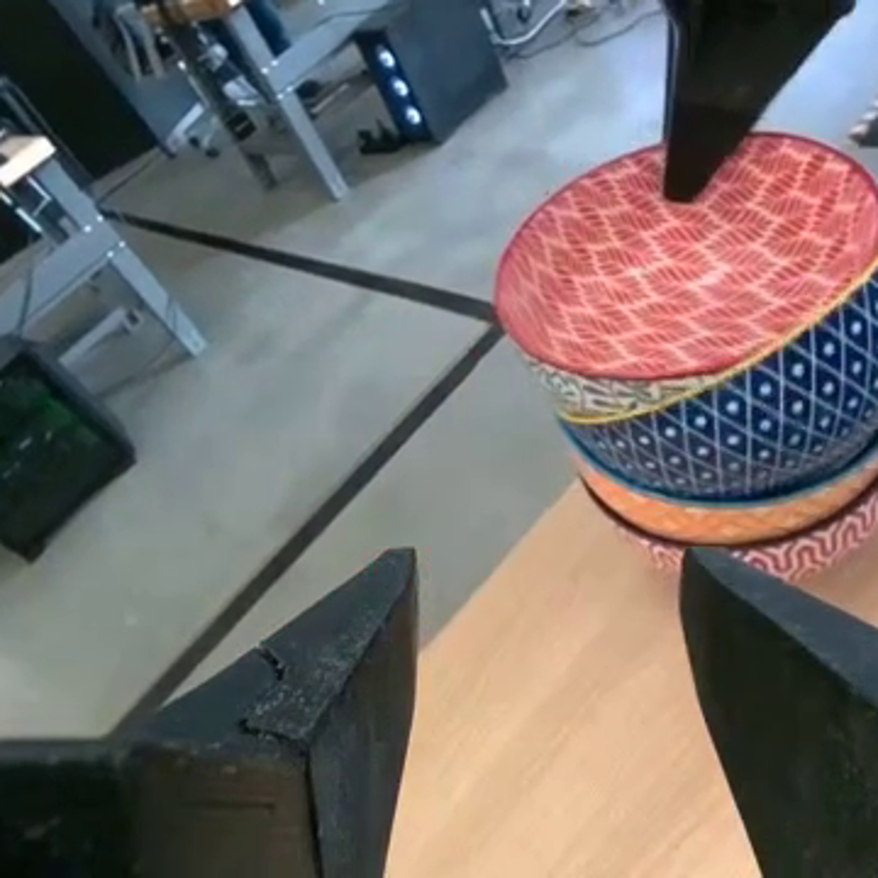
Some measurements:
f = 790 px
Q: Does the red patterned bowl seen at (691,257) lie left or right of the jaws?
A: Pretty sure it's right.
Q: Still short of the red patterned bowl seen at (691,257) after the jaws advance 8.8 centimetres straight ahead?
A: Yes
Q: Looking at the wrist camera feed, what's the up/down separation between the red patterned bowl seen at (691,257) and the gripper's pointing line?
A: You need 2.6 centimetres up.
